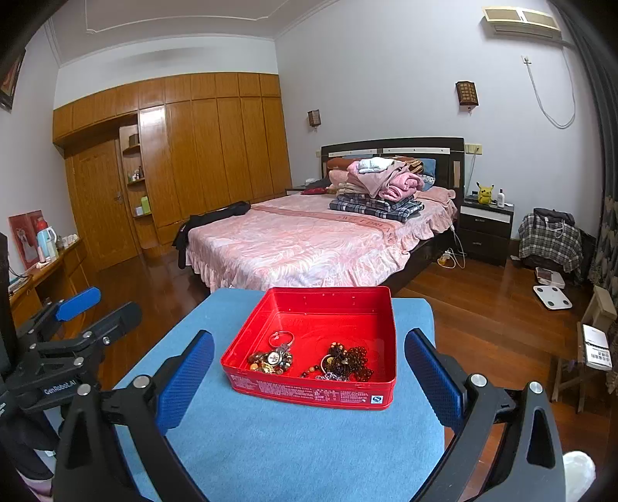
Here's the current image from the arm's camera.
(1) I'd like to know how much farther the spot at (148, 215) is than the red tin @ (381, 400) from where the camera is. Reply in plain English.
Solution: The gap is 2.42 m.
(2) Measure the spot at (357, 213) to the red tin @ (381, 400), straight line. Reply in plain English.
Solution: About 1.36 m apart.
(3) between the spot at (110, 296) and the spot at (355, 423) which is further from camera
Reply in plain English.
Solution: The spot at (110, 296), by depth.
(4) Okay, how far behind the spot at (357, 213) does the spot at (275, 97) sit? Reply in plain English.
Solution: Estimated 1.70 m.
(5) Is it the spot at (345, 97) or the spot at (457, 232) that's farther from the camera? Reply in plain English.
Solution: The spot at (345, 97), it's more distant.
